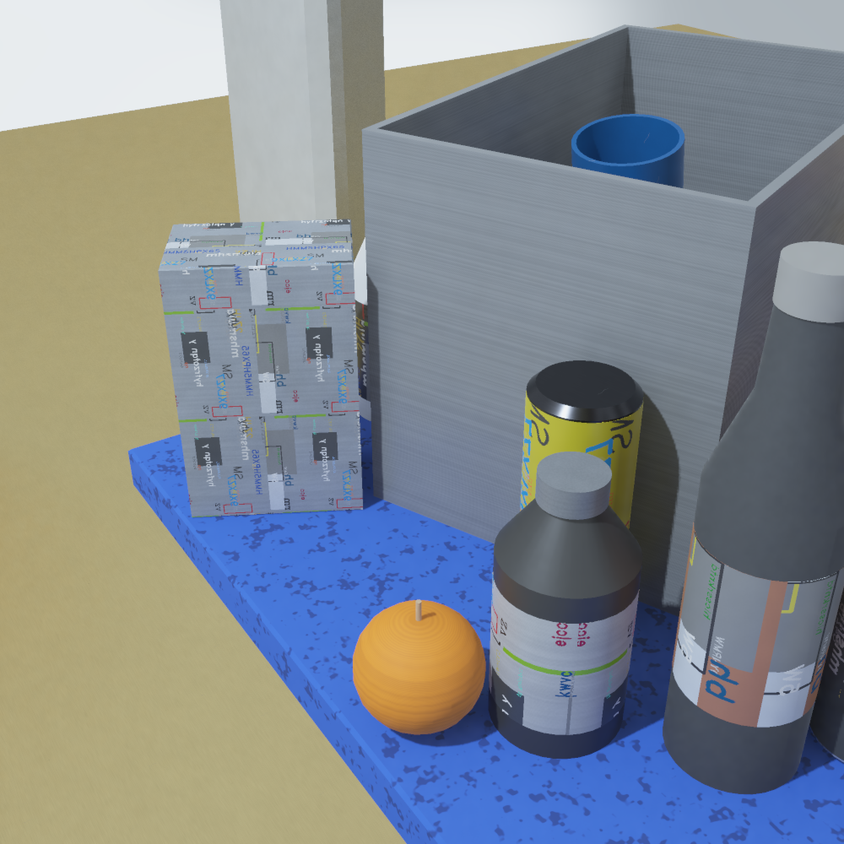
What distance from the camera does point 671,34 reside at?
736mm

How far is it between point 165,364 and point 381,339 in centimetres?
230.1

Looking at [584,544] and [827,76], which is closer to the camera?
[584,544]

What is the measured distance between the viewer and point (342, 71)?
298.4 centimetres

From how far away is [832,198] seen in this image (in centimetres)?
55.3

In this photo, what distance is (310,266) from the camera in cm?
56.4

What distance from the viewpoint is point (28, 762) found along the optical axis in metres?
1.693

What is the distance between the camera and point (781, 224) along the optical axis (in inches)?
19.15

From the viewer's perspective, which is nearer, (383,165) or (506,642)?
(506,642)

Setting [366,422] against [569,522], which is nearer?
[569,522]

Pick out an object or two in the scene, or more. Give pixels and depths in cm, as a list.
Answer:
- bottle [767,548]: 40.3 cm

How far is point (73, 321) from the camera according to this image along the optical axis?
9.913 ft

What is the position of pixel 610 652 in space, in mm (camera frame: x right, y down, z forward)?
(78, 96, 458)

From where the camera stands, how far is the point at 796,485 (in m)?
0.393

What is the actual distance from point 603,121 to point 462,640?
1.204ft

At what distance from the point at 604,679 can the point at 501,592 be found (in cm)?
5.9

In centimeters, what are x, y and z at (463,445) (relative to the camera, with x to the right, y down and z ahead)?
(2.3, 1.3, 59.8)

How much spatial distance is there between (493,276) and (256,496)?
198mm
